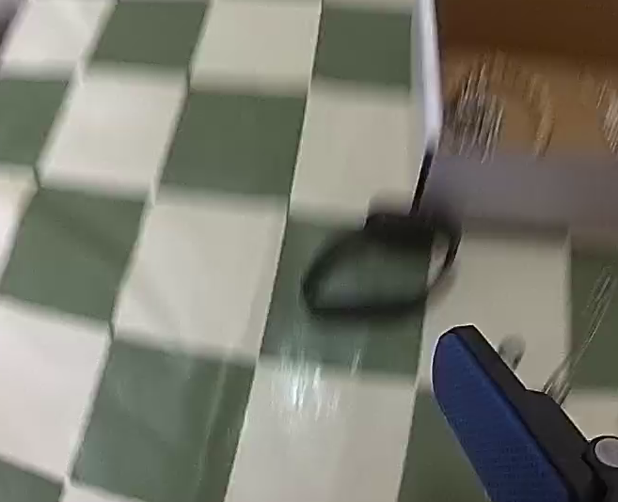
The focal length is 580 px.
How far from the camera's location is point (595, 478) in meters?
0.074

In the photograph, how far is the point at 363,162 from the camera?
31.5cm

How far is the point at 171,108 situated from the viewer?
1.089ft

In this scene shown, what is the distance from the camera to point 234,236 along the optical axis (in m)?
0.299

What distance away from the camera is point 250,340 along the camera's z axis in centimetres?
27.8

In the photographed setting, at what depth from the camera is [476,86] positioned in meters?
0.329

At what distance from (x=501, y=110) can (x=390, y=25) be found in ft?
0.305

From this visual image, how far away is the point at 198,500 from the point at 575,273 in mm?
218

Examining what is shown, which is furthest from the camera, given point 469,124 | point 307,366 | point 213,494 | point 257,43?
point 257,43

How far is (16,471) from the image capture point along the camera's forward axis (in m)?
0.249

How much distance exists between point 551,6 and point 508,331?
0.181 m

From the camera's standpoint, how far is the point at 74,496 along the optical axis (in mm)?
246

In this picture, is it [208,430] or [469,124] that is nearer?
[208,430]

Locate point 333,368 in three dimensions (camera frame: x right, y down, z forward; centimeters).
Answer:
(1.3, 5.6, 27.3)

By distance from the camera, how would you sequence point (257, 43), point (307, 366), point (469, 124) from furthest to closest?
point (257, 43) → point (469, 124) → point (307, 366)

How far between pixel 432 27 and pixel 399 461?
202 mm

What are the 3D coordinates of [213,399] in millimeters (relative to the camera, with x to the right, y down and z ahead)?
(-43, 71, 267)

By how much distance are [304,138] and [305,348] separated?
11.8cm

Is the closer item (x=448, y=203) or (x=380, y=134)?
(x=448, y=203)

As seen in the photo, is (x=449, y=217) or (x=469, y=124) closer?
(x=449, y=217)

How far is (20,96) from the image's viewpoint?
1.116ft

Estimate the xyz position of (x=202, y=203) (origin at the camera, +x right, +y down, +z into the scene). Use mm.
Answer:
(-57, -25, 307)

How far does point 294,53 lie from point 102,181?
0.143 meters
